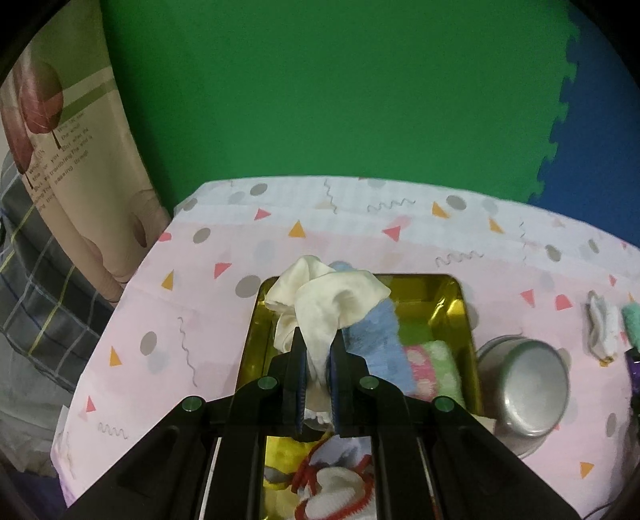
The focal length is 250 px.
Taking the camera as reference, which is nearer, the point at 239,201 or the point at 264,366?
the point at 264,366

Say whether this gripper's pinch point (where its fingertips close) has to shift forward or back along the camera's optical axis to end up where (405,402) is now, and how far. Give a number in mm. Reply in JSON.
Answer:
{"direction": "back", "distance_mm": 64}

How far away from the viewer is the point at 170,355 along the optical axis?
0.227m

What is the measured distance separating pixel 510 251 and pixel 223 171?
0.497 metres

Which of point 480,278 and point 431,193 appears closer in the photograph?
point 480,278

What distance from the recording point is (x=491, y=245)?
0.255m

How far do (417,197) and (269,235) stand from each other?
213 mm

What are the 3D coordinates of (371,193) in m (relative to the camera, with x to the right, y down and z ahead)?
(0.076, -0.112, 0.338)

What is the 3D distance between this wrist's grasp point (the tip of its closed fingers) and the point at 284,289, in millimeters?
32

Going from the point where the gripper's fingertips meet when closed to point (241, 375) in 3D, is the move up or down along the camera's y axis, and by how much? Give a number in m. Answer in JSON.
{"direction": "down", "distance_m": 0.042}

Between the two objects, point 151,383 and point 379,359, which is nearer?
point 379,359

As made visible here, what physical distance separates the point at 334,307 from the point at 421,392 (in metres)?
0.101

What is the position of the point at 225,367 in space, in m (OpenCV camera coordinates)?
(-0.090, 0.092, 0.213)

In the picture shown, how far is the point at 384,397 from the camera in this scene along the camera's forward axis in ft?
0.227

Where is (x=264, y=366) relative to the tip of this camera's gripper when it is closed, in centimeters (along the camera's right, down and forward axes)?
(-4.6, 4.7, 6.8)

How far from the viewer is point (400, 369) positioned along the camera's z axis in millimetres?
155

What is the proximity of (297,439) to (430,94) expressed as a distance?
1.302 ft

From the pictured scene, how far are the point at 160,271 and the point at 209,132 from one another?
0.263 m

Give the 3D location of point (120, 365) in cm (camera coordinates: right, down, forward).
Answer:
(-25.5, 12.0, 22.3)

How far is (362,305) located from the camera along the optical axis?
0.123m

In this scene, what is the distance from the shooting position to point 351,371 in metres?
0.087

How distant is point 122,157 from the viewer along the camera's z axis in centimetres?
31.6

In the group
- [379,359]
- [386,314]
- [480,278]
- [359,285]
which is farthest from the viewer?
[480,278]

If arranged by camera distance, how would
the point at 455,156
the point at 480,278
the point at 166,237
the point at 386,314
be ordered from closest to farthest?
the point at 386,314 → the point at 480,278 → the point at 455,156 → the point at 166,237

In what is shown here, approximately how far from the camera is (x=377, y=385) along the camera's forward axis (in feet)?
0.251

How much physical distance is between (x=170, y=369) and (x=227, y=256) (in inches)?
6.24

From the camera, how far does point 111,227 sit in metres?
0.308
